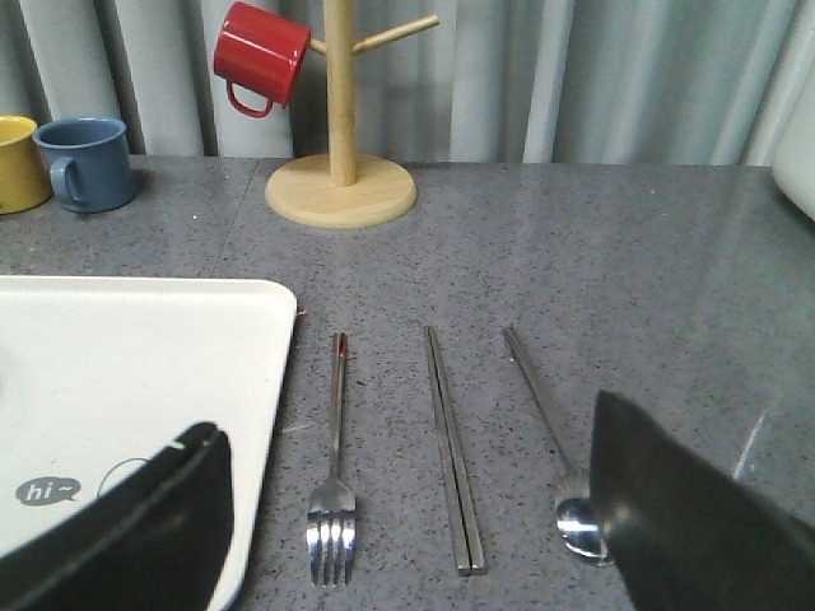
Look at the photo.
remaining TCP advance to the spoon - 16 cm
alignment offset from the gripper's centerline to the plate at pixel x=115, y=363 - Left by 19 cm and down by 12 cm
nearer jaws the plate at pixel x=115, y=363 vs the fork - The fork
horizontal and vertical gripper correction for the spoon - Right by 9 cm and down by 16 cm
